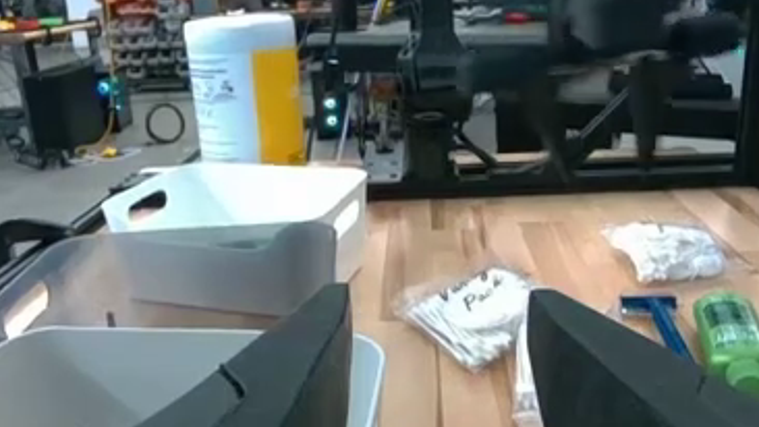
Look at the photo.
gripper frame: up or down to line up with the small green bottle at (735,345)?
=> down
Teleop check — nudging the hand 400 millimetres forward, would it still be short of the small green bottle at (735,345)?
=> nope
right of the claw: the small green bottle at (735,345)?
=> yep
